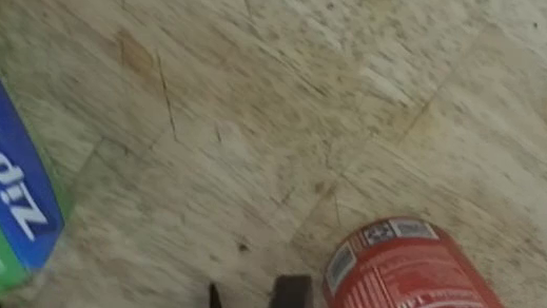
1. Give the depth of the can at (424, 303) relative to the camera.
About 0.243 m
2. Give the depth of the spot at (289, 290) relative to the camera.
About 0.146 m
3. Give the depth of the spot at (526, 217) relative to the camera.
About 0.338 m
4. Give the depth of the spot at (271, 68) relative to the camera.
About 0.316 m
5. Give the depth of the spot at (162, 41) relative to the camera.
About 0.311 m
